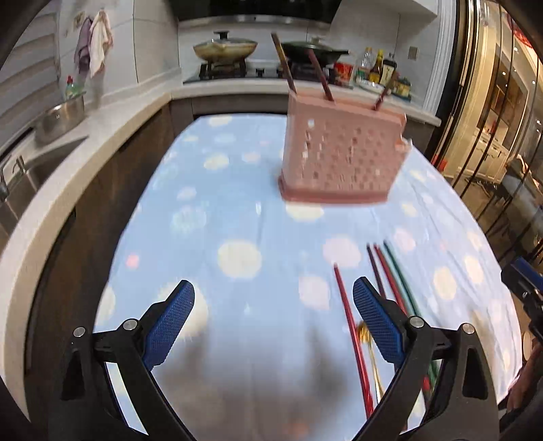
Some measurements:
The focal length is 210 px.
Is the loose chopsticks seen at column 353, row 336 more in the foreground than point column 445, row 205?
Yep.
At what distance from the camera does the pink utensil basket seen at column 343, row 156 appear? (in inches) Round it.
Approximately 9 inches.
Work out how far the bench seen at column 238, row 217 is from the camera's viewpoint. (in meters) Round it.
Close to 0.27 meters.
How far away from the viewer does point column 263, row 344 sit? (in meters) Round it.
Looks like 0.16 meters.
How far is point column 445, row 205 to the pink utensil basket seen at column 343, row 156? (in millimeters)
Straight line: 298 millimeters.
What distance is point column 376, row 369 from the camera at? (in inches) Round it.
Its depth is about 6 inches.
